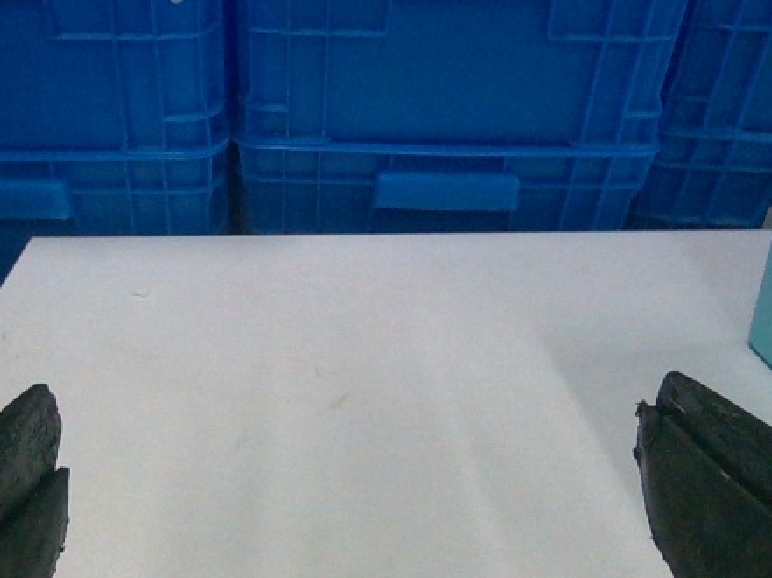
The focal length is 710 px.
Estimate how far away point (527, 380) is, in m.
0.379
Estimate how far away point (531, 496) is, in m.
0.310
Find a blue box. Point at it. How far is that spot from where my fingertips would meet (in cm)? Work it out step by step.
Where the fingertips would meet: pixel (357, 414), depth: about 10.0 cm
Blue box: pixel (487, 9), depth: about 46.6 cm
Ahead = object depth - fingertip depth = 46.6 - 10.0 = 36.6 cm
Right of the fingertips: about 11.7 cm
Down from the fingertips: about -18.4 cm
Distance = sqrt(ahead^2 + right^2 + down^2) = sqrt(36.6^2 + 11.7^2 + (-18.4)^2) = 42.6 cm
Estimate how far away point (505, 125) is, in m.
0.511
